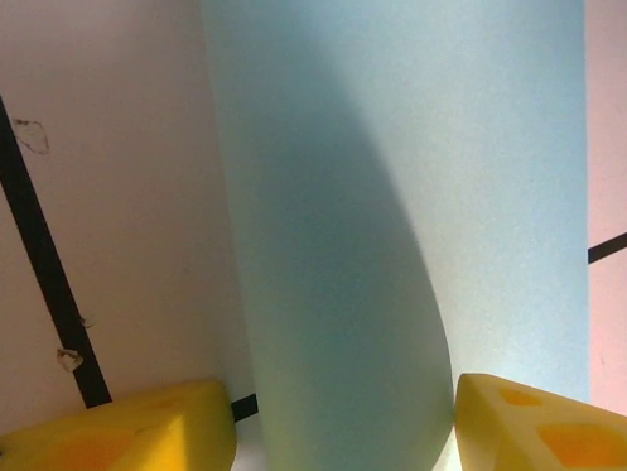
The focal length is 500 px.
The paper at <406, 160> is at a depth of 97 mm.
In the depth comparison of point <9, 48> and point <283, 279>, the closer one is point <9, 48>.
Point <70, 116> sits 76 mm from the camera.
